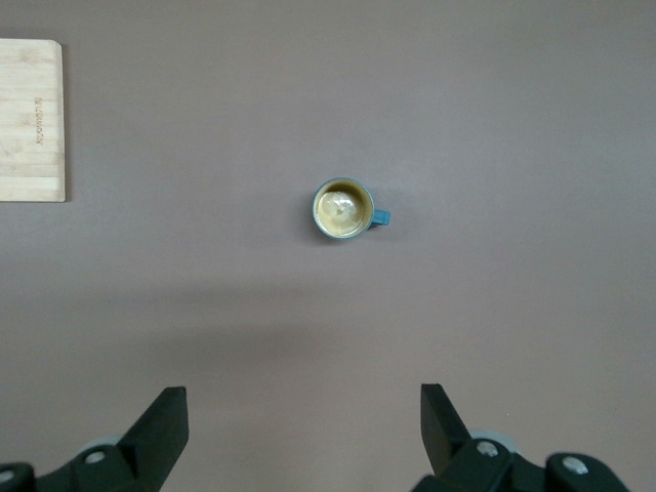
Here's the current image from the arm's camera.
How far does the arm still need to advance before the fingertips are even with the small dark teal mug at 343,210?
17.2 inches

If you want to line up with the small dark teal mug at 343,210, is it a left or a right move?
right

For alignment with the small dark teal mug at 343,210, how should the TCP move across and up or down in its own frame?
right by 1.4 inches / up by 2.5 inches

